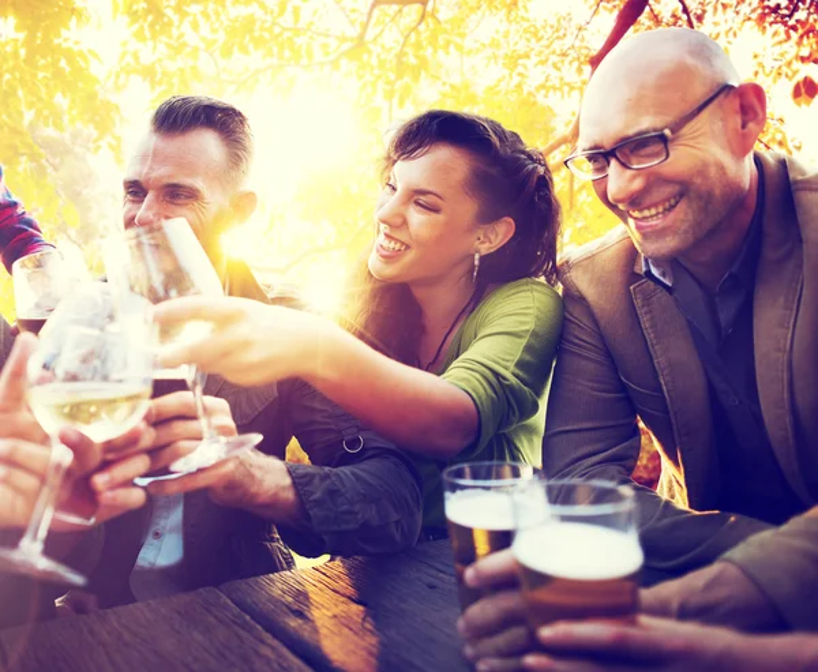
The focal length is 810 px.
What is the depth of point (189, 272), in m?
0.510
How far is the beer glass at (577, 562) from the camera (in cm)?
35.3
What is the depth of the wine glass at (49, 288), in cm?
69.9
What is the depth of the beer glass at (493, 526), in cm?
44.3
